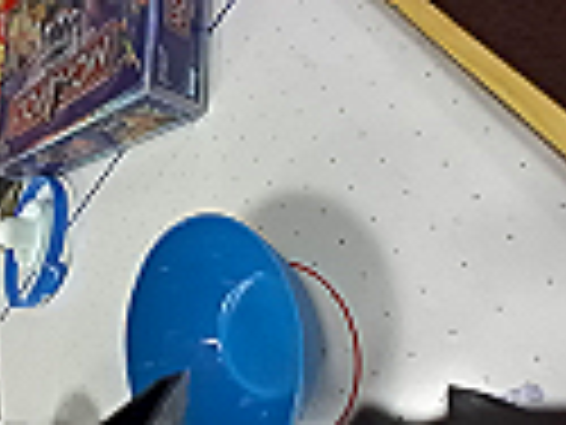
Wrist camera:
- Which is farther out, the surface at <418, 404> or the surface at <2, 183>? Reply in plain English.
- That would be the surface at <2, 183>.
- I'd like to know how much farther the bowl at <210, 332> is than the surface at <532, 110> from where the camera is. Reply in plain English.
- Just about 11.4 cm.
- How far are the bowl at <210, 332> and the surface at <418, 404> from each other? Reply in plain English.
- I get 15.2 cm.
- How far is the surface at <436, 205> from where the picture was taken? Reply in plain English.
- Estimated at 22.7 cm.
- State how much farther from the camera the surface at <124, 174> is than the surface at <414, 377>. Reply in plain English.
- About 21.1 cm further away.
- At what distance from the camera does the surface at <319, 183> appear? Reply in plain English.
- It's about 27.5 cm away.
